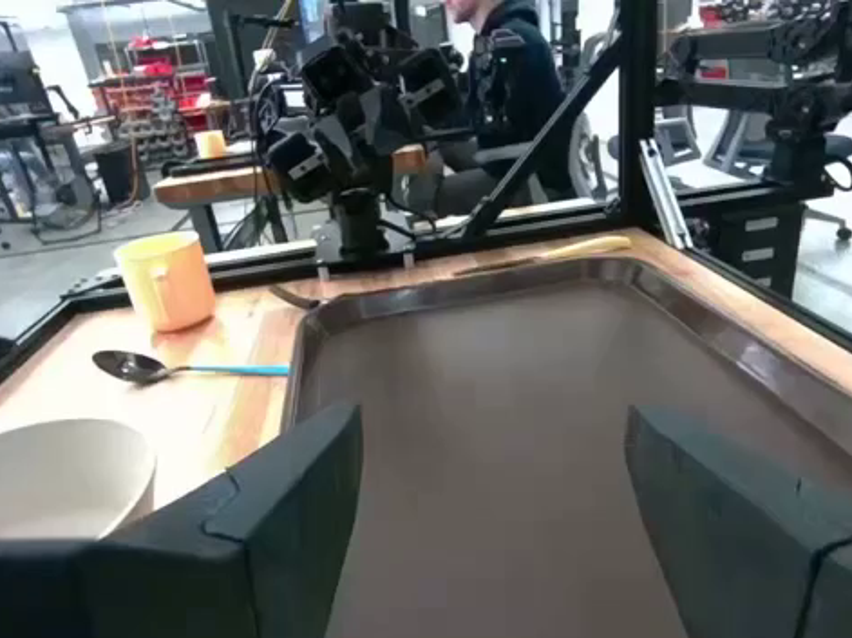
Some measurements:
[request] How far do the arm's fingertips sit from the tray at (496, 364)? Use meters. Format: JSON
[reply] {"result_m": 0.377}
